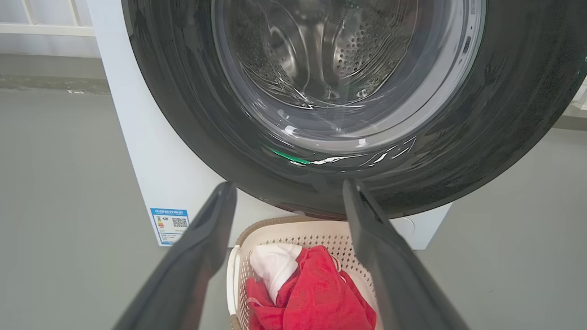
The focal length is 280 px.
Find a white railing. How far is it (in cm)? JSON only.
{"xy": [76, 30], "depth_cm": 89.6}
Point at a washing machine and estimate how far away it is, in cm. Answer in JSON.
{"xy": [320, 62], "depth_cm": 38.4}
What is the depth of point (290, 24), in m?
0.355
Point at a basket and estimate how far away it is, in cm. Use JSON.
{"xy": [307, 231], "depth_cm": 50.4}
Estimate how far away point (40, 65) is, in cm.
92.8
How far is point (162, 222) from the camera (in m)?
0.505
